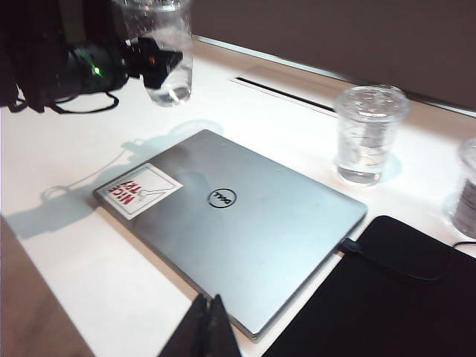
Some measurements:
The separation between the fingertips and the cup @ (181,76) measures 43 cm.
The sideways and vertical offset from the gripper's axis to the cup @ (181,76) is 9 cm to the left and 5 cm down.
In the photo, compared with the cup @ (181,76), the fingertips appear lower.
